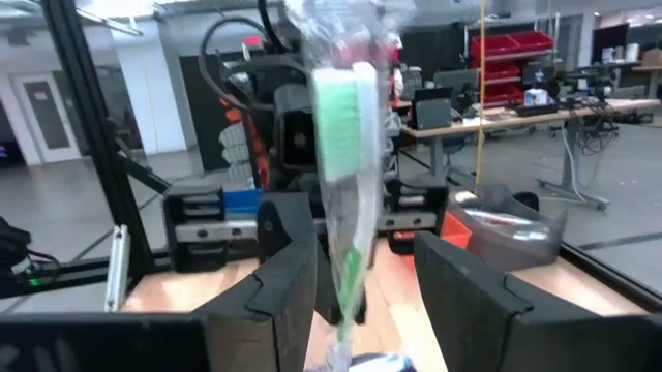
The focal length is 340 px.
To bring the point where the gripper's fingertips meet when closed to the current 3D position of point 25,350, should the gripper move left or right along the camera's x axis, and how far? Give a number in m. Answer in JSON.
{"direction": "left", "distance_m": 0.043}

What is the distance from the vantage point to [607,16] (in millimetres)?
4540

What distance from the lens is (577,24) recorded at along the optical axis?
4662 millimetres

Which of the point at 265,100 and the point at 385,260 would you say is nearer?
the point at 265,100

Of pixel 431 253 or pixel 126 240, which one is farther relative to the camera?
pixel 126 240

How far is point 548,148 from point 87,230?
5101 mm

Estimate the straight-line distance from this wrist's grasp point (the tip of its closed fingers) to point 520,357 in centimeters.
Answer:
5.9

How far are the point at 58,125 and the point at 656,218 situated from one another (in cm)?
665.8

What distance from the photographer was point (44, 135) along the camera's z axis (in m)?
4.649

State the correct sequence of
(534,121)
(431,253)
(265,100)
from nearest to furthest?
(431,253) < (265,100) < (534,121)

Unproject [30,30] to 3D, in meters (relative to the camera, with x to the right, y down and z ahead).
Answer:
(-3.917, -2.040, 4.288)

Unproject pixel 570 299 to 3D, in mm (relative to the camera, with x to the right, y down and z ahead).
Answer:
(319, 149, 441)

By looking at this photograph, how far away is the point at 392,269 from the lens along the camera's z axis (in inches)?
22.22

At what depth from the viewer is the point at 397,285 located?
51.8 cm

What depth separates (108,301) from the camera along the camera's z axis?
538mm

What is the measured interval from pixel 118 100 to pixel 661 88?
772.6 centimetres

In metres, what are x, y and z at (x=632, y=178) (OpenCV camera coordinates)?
(2.728, -0.085, 2.994)

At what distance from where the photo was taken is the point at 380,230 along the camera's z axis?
0.790 feet

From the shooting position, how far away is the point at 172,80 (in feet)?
15.912

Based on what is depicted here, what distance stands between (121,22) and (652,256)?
6.034m

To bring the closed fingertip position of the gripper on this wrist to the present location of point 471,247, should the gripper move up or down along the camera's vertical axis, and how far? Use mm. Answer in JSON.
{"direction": "down", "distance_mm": 80}

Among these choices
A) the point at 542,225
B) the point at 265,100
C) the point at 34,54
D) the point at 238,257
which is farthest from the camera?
the point at 34,54

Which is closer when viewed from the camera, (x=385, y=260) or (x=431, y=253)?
(x=431, y=253)

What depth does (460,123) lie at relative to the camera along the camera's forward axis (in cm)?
224.9

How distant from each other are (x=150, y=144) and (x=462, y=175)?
4.420 metres

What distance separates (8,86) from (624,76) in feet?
27.455

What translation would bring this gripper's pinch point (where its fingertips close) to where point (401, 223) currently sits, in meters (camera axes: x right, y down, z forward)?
(0.038, 0.007, 0.124)
